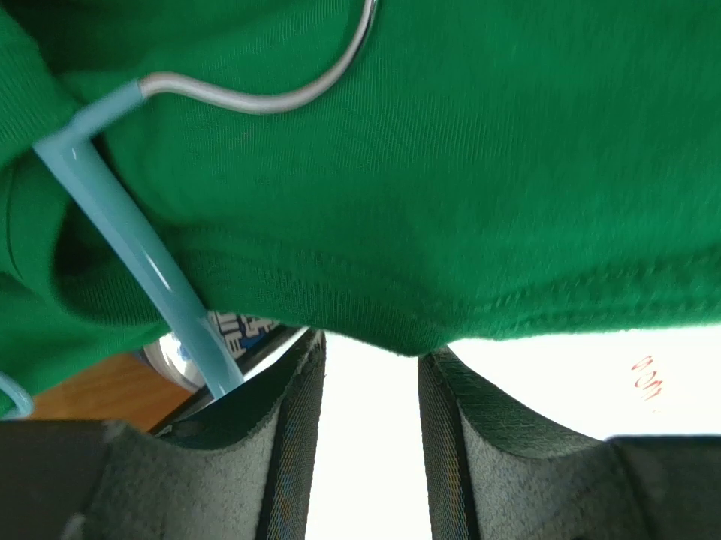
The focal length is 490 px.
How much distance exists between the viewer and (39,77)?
90 mm

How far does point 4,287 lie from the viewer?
0.139 meters

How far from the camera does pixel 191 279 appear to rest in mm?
110

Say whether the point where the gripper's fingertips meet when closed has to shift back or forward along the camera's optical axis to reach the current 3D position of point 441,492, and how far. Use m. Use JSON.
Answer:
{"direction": "back", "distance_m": 0.046}

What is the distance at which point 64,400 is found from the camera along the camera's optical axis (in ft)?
0.718

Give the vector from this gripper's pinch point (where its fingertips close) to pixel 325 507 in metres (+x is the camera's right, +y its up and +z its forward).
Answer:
(-0.021, -0.102, 0.100)

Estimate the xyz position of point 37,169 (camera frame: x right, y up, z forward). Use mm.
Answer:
(-66, 21, 101)

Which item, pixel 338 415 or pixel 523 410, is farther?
pixel 338 415

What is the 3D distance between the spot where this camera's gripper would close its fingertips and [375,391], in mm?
65

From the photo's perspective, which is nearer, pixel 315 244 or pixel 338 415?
pixel 315 244

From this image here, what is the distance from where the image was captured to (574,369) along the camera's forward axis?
25.3 cm

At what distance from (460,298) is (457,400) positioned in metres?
0.019

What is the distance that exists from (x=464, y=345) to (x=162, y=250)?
0.141 metres

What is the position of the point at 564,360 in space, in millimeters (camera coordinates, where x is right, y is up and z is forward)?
(104, -46, 244)

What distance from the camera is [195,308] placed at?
0.357 feet

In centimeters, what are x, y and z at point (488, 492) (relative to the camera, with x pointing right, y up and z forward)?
(1.7, -2.9, 6.2)

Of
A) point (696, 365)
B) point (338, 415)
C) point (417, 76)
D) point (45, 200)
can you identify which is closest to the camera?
point (417, 76)

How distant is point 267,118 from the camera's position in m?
0.090

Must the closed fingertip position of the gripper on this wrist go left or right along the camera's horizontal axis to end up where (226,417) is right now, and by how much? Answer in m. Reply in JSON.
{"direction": "left", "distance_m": 0.026}

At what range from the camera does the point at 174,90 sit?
3.60 inches

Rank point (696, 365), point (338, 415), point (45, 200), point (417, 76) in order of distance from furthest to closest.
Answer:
point (696, 365), point (338, 415), point (45, 200), point (417, 76)

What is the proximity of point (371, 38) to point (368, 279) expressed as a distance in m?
0.044

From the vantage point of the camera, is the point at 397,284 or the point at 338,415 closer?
the point at 397,284

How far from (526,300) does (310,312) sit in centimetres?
4.4

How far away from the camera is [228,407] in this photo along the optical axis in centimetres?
8.6

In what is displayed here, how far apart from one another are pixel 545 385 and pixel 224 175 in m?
0.214
